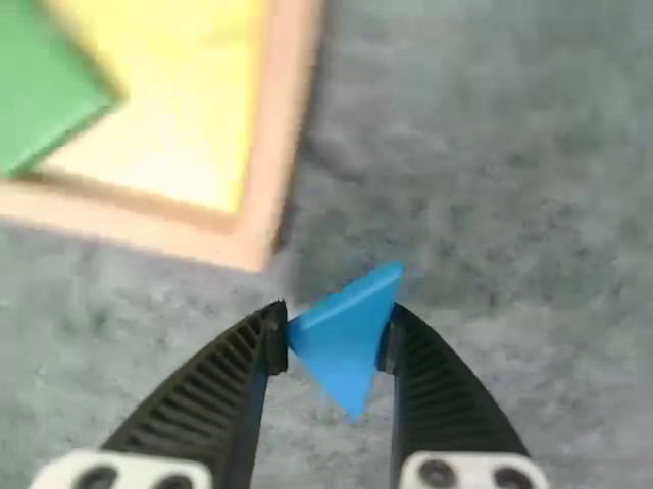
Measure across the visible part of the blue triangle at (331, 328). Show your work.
Actual span ≈ 2.3 cm
Edges: (295, 318), (381, 342)
Apparent span = √((381 − 295)² + (342 − 318)²) = 89 px
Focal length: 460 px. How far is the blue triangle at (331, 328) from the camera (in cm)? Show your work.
Depth = focal length × actual span ÷ apparent span = 460 × 2.3 ÷ 89 = 11.9 cm
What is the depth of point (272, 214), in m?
0.111
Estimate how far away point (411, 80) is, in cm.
10.5
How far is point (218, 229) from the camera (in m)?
0.113
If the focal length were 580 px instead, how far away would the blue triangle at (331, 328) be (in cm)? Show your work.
Depth = focal length × actual span ÷ apparent span = 580 × 2.3 ÷ 89 = 15.0 cm
